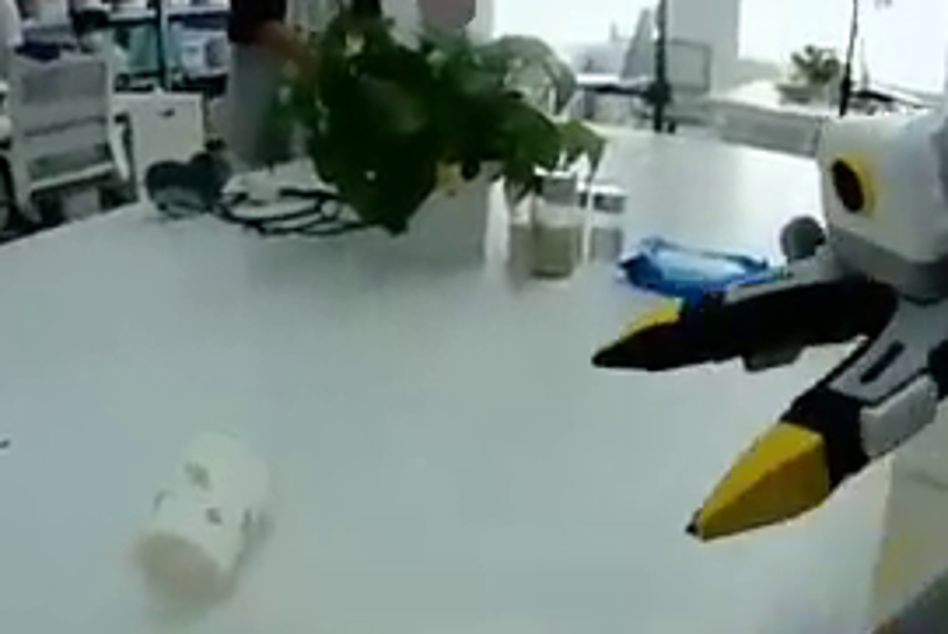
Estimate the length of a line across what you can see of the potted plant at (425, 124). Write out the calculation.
Physical size ≈ 28.6 cm
Edges: (339, 195), (524, 44)
Apparent size = sqrt((524 - 339)^2 + (195 - 44)^2) = 239 px
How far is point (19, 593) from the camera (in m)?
0.38
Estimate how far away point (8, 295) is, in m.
0.82
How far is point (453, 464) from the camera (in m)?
0.52
